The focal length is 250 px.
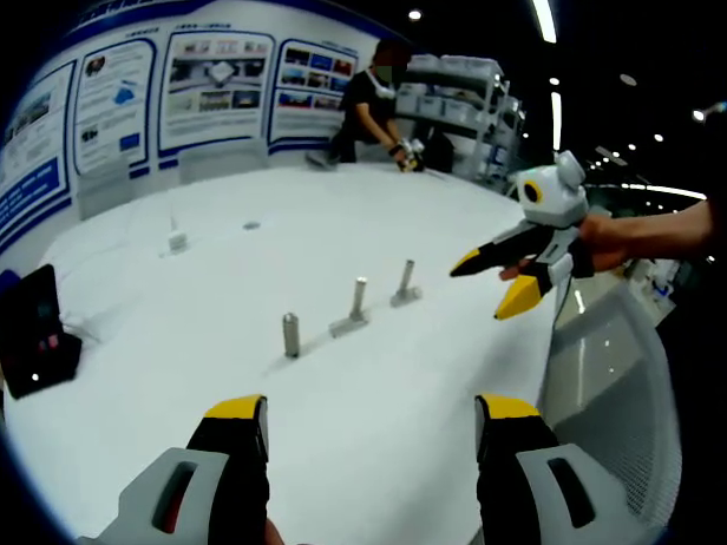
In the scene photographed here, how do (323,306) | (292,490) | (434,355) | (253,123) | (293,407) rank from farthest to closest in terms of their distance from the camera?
(253,123), (323,306), (434,355), (293,407), (292,490)

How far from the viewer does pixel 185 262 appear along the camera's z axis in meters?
0.36

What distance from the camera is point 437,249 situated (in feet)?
1.75

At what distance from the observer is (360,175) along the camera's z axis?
1.10 meters

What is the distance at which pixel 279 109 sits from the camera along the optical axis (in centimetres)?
185.9

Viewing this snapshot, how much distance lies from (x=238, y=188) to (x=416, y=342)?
0.77 metres

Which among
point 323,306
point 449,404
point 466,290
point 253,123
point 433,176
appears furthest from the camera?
point 253,123

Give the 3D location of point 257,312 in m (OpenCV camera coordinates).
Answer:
(-0.136, 0.050, 0.300)

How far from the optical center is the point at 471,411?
21.9cm

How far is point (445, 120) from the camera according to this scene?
6.670 feet

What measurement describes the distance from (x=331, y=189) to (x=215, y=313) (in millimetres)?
636

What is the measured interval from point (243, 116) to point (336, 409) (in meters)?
2.30

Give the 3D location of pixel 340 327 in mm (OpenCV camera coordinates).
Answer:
(-28, 67, 303)

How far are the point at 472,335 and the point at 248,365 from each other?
28.8 centimetres

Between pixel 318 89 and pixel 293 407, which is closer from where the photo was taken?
pixel 293 407

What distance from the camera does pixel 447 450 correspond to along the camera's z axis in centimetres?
18.1

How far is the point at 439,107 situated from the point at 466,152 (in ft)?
1.97

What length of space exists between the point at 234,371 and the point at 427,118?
8.861 feet

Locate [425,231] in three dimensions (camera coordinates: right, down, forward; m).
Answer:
(0.155, -0.103, 0.610)

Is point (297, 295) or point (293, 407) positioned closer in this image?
point (293, 407)

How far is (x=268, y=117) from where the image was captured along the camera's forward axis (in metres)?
1.84

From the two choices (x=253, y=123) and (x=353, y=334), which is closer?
(x=353, y=334)

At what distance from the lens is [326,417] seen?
20.1cm
